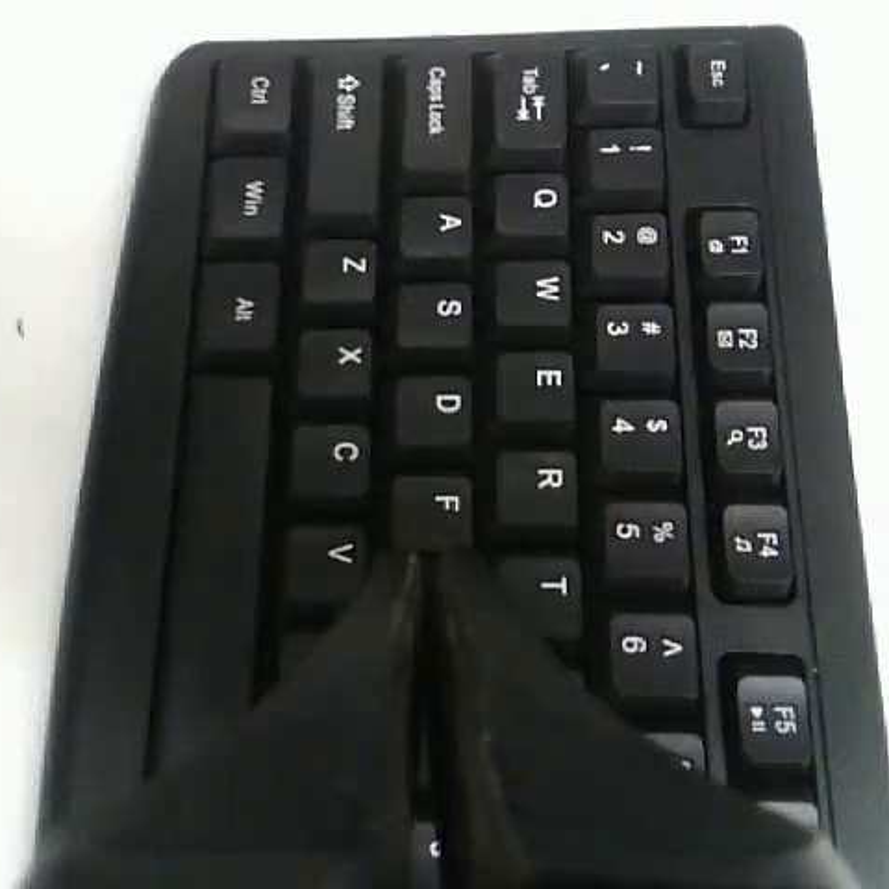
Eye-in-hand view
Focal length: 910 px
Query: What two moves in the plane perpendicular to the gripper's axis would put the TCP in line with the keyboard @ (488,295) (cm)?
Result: Move 1.3cm to the right and 3.2cm up.
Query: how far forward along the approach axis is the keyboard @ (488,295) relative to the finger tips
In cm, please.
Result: About 7.3cm.
